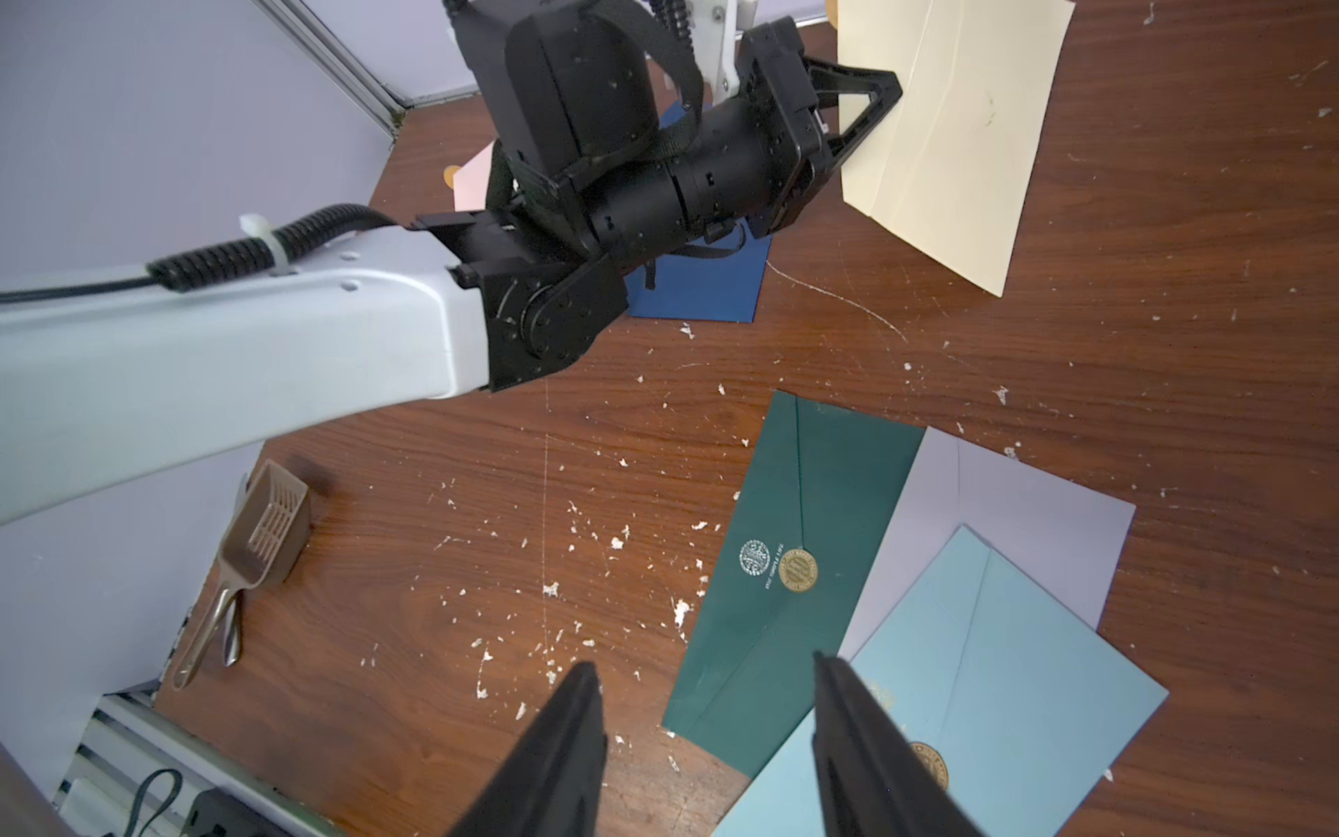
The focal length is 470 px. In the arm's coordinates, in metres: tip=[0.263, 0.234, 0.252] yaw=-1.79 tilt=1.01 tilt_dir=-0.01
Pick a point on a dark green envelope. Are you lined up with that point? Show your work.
Dark green envelope: at (788, 549)
Going straight down, the gripper lands at: (807, 698)
Gap right in the image ≈ -0.002 m
Gap up in the image ≈ 0.084 m
Image right, in the arm's axes = (cos(yaw), sin(yaw)) = (cos(-1.79), sin(-1.79)) = (-0.217, -0.976)
Image up, in the arm's axes = (-sin(yaw), cos(yaw)) = (0.976, -0.217)
Move = gap right × image right + gap up × image up = -0.002 × (-0.217, -0.976) + 0.084 × (0.976, -0.217) = (0.082, -0.016) m
Target = tip + move = (0.263, 0.234) + (0.082, -0.016) = (0.345, 0.218) m
Length of the move = √(0.082² + (-0.016)²) = 0.084 m
Lined up (within 0.02 m)? 0.084 ≥ 0.02, so no
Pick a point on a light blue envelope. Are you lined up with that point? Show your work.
Light blue envelope: at (978, 688)
Going straight down, the gripper lands at: (807, 698)
Gap right in the image ≈ 0.094 m
Gap up in the image ≈ 0.006 m
Image right, in the arm's axes = (cos(yaw), sin(yaw)) = (cos(-1.79), sin(-1.79)) = (-0.217, -0.976)
Image up, in the arm's axes = (-sin(yaw), cos(yaw)) = (0.976, -0.217)
Move = gap right × image right + gap up × image up = 0.094 × (-0.217, -0.976) + 0.006 × (0.976, -0.217) = (-0.015, -0.093) m
Target = tip + move = (0.263, 0.234) + (-0.015, -0.093) = (0.248, 0.141) m
Length of the move = √((-0.015)² + (-0.093)²) = 0.094 m
Lined up (within 0.02 m)? 0.094 ≥ 0.02, so no
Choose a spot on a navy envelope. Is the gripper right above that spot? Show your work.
Navy envelope: at (708, 283)
Going straight down, the gripper lands at: (807, 698)
Gap right in the image ≈ -0.053 m
Gap up in the image ≈ 0.316 m
Image right, in the arm's axes = (cos(yaw), sin(yaw)) = (cos(-1.79), sin(-1.79)) = (-0.217, -0.976)
Image up, in the arm's axes = (-sin(yaw), cos(yaw)) = (0.976, -0.217)
Move = gap right × image right + gap up × image up = -0.053 × (-0.217, -0.976) + 0.316 × (0.976, -0.217) = (0.320, -0.017) m
Target = tip + move = (0.263, 0.234) + (0.320, -0.017) = (0.583, 0.217) m
Length of the move = √(0.320² + (-0.017)²) = 0.320 m
Lined up (within 0.02 m)? 0.320 ≥ 0.02, so no
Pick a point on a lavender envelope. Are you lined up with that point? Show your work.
Lavender envelope: at (1015, 520)
Going straight down, the gripper lands at: (807, 698)
Gap right in the image ≈ 0.136 m
Gap up in the image ≈ 0.091 m
Image right, in the arm's axes = (cos(yaw), sin(yaw)) = (cos(-1.79), sin(-1.79)) = (-0.217, -0.976)
Image up, in the arm's axes = (-sin(yaw), cos(yaw)) = (0.976, -0.217)
Move = gap right × image right + gap up × image up = 0.136 × (-0.217, -0.976) + 0.091 × (0.976, -0.217) = (0.059, -0.152) m
Target = tip + move = (0.263, 0.234) + (0.059, -0.152) = (0.322, 0.082) m
Length of the move = √(0.059² + (-0.152)²) = 0.163 m
Lined up (within 0.02 m)? 0.163 ≥ 0.02, so no
